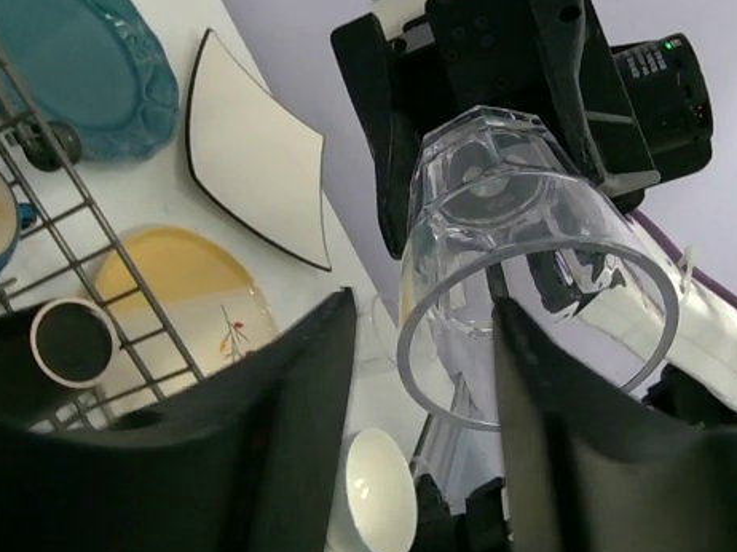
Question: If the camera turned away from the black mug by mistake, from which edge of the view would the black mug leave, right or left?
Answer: Left.

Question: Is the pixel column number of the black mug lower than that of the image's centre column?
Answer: Yes.

